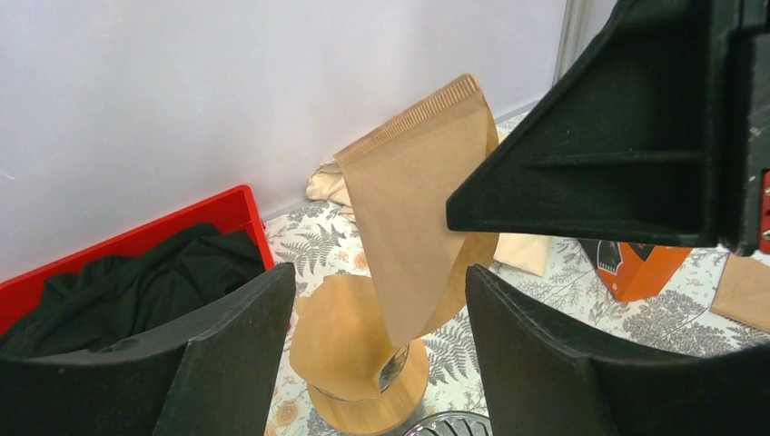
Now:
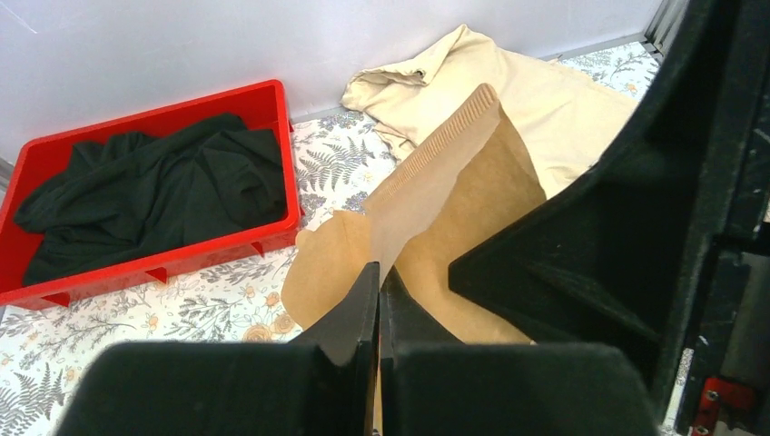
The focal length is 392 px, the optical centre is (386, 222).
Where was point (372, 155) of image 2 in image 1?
[343, 236]
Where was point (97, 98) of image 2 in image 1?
[71, 230]
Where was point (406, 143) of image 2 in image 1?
hidden
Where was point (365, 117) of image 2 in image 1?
[330, 204]
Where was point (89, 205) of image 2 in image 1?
[68, 334]
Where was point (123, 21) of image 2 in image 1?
[98, 155]
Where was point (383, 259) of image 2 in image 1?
moved
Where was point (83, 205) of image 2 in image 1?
[61, 336]
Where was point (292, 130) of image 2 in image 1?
[265, 227]
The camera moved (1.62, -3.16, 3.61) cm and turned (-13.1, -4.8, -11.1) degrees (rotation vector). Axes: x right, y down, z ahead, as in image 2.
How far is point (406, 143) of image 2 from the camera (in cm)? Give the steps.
Same point in image 1: hidden, so can't triangulate
Depth by eye ≈ 62.0 cm
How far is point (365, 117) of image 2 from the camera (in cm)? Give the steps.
Same point in image 1: (330, 204)
Lens distortion: small
Corrected for the turn = (330, 204) rotated by (13.1, 4.8, 11.1) degrees = (375, 105)
Parallax in y = 105 - 117 = -12 px
Pixels from centre = 105 - 222 = -117 px
Depth = (focal length × move down - pixels from centre × move ahead) / parallax = (392 × (-3.16) - (-117) × 3.61) / (-12) = (-1238.72 - (-422.37)) / (-12) = -816.35 / (-12) = 68.0 cm
